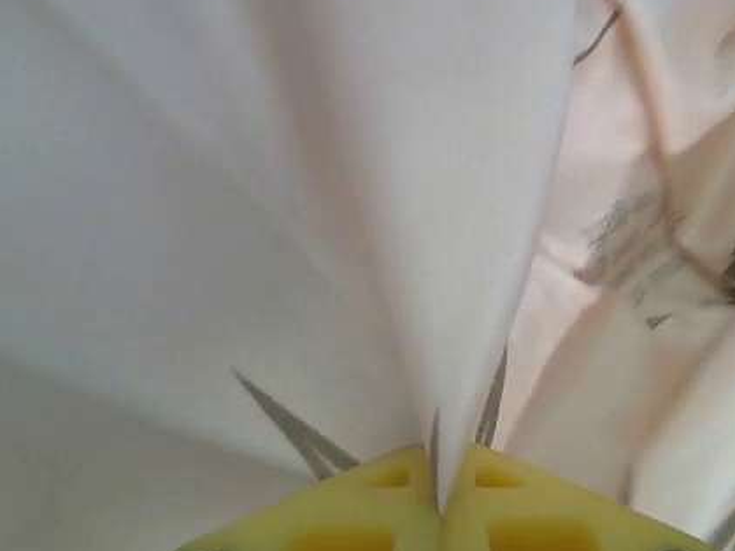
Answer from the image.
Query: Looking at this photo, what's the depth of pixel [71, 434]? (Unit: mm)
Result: Along the camera's viewing axis, pixel [71, 434] is 127mm out.
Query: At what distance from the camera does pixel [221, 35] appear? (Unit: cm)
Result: In camera coordinates, pixel [221, 35] has a depth of 12.5cm.
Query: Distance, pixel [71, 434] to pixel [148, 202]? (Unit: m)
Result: From pixel [71, 434] to pixel [148, 202] it is 0.043m.
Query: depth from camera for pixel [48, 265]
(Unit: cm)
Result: The distance between the lens and pixel [48, 265] is 12.7cm.
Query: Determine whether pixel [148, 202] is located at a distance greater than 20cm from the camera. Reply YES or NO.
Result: NO
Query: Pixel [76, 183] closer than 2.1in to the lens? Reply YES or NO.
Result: NO
